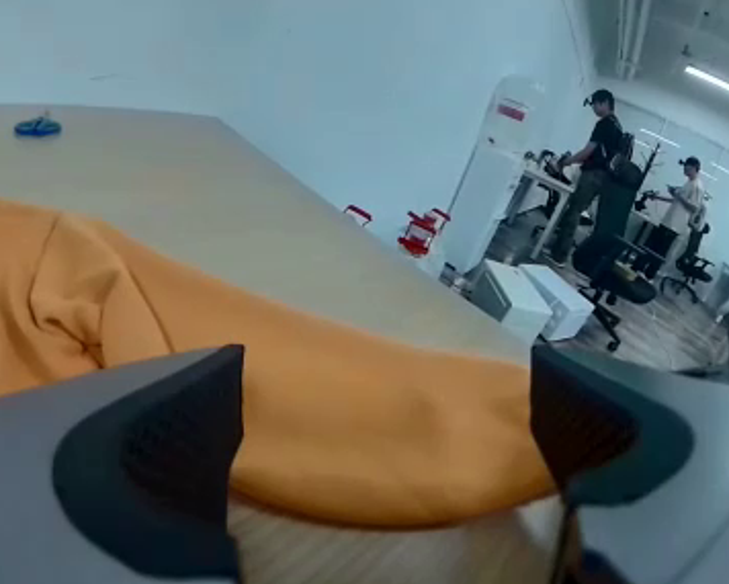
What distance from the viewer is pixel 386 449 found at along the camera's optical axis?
16.7 cm

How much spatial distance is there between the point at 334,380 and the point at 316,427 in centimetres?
3.5

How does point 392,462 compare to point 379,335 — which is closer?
point 392,462

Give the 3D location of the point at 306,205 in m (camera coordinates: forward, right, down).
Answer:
(0.403, -0.080, -0.113)

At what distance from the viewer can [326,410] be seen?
0.178 m

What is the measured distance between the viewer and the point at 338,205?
1.160 m

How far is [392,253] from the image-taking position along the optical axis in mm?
369

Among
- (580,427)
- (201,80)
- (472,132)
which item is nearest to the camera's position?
(580,427)

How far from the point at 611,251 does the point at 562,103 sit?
204.4cm

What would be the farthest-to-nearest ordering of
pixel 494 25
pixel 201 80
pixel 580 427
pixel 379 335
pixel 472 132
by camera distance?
pixel 472 132
pixel 494 25
pixel 201 80
pixel 379 335
pixel 580 427

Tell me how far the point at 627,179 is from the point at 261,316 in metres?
2.481

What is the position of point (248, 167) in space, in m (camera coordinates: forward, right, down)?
(0.448, -0.188, -0.190)

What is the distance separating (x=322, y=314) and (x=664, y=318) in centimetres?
371.7

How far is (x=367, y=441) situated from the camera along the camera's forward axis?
16.9 centimetres

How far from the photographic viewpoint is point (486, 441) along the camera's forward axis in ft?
0.585

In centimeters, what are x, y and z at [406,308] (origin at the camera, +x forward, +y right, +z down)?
(29.1, 3.9, 1.6)

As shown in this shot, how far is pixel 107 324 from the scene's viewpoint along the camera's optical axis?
145mm

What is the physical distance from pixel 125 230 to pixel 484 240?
6.665 ft

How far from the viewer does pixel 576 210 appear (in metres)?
2.431

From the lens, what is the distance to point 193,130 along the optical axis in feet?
1.647

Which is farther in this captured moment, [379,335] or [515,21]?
[515,21]

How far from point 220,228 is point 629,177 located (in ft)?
8.177

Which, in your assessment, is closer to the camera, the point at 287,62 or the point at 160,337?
the point at 160,337
